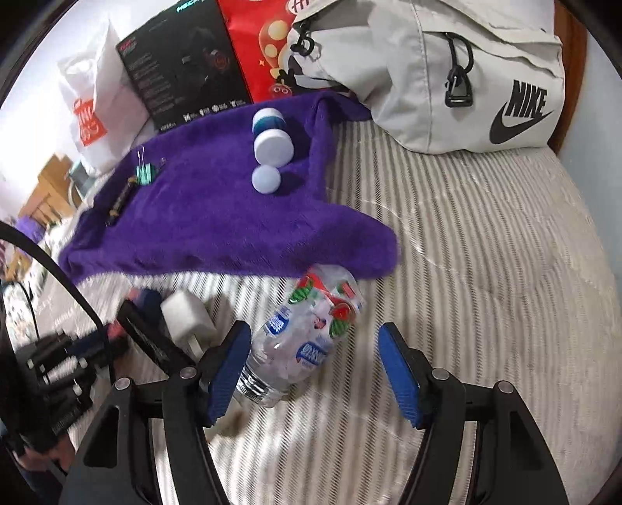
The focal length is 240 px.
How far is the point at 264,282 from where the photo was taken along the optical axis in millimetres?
159

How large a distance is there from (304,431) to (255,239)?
0.113m

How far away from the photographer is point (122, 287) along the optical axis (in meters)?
0.182

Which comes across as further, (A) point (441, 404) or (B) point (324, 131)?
(B) point (324, 131)

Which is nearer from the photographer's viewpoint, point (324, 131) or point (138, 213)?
point (324, 131)

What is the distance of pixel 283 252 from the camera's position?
13.0 cm

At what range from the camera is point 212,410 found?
0.203 ft

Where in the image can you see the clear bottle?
(306, 333)

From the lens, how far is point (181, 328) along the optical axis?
0.413 ft

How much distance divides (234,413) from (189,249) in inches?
4.22

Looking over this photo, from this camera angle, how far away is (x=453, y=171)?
0.185m

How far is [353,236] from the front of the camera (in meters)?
0.134

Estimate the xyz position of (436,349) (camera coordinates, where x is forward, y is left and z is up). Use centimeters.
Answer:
(12.1, -7.1, -5.1)

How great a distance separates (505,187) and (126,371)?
38.4 centimetres

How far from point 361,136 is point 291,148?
83mm

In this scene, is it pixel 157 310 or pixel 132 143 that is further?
pixel 132 143

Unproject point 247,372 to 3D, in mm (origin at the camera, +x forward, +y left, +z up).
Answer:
(107, 34, -54)

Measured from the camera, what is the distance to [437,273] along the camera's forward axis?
0.471 ft
